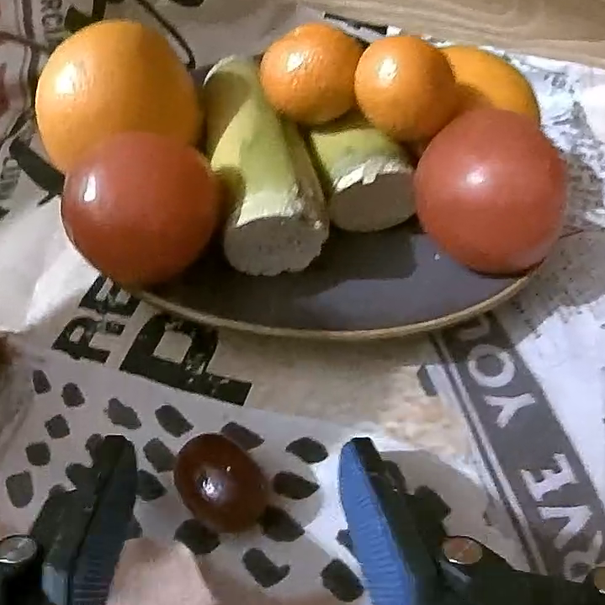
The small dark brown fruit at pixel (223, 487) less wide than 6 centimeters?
yes
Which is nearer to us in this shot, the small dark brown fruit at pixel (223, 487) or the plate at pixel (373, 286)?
Looking at the small dark brown fruit at pixel (223, 487) and the plate at pixel (373, 286), what sits nearer the lens is the small dark brown fruit.
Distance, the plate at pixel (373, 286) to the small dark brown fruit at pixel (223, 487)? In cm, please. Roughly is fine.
Taking depth into account, the plate at pixel (373, 286) and the small dark brown fruit at pixel (223, 487) are 8 centimeters apart.
